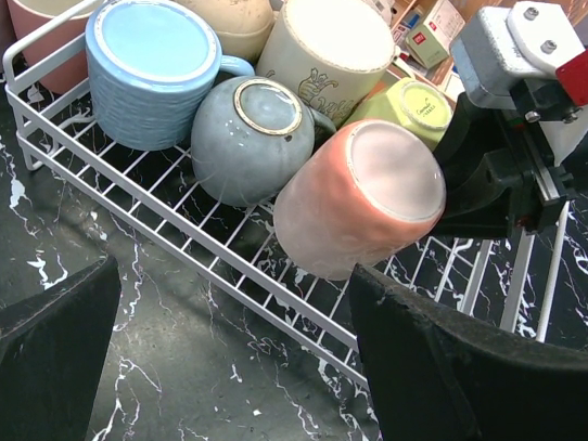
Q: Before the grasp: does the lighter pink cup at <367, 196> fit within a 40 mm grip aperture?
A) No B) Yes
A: A) No
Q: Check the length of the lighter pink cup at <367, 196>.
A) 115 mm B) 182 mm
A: A) 115 mm
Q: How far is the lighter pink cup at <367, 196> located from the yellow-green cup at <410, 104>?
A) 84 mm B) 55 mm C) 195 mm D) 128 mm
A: D) 128 mm
